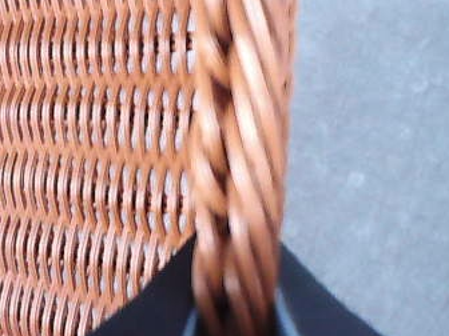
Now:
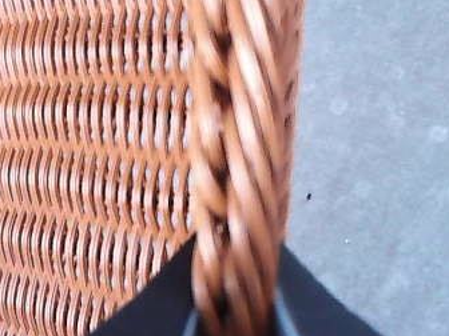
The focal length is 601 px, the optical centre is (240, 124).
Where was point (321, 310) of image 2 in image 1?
on the gripper
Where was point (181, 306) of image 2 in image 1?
on the gripper
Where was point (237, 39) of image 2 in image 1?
moved
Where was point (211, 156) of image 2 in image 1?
moved
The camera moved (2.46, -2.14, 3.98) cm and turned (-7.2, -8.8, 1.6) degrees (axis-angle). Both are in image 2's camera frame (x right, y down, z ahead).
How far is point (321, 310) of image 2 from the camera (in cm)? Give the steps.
Match in image 1: it moves with the camera, so can't triangulate
Depth by eye: about 9.4 cm
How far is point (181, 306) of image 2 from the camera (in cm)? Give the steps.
Match in image 1: it moves with the camera, so can't triangulate
Depth by eye: about 9.3 cm
